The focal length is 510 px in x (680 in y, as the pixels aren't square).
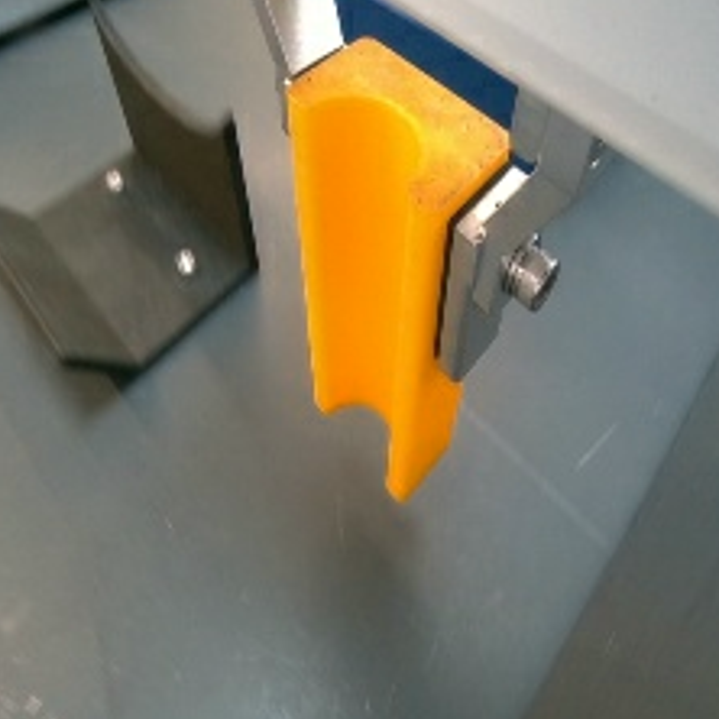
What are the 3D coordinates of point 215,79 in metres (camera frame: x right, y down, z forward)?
(-0.108, -0.158, 0.383)

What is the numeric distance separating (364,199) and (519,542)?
0.454 ft

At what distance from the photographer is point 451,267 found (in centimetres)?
11.2

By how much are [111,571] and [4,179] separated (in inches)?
9.13

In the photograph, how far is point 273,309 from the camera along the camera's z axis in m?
0.278

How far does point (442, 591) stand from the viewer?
20.7 cm

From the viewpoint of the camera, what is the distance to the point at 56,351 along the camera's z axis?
0.715 ft

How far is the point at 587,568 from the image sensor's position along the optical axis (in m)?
0.210

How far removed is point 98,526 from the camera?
22.1 centimetres

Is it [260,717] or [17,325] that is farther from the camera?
[17,325]

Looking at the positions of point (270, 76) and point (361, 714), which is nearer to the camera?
point (361, 714)

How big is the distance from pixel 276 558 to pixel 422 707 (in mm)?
74

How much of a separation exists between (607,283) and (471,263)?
0.216m

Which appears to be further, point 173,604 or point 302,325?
point 302,325

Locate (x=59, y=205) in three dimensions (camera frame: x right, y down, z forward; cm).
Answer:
(-18.1, -7.0, 30.8)

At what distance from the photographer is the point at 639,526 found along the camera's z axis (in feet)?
0.678

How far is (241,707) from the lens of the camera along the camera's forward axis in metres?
0.188

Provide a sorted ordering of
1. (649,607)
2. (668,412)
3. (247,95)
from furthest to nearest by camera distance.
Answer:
(247,95)
(668,412)
(649,607)

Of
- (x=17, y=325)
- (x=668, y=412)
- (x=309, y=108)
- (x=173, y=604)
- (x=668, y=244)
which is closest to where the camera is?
(x=309, y=108)

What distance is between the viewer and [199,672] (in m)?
0.194

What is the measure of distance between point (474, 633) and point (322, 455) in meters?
0.088

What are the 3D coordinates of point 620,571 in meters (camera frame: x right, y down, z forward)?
(0.104, 0.064, 0.197)

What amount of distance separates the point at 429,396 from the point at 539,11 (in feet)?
0.306
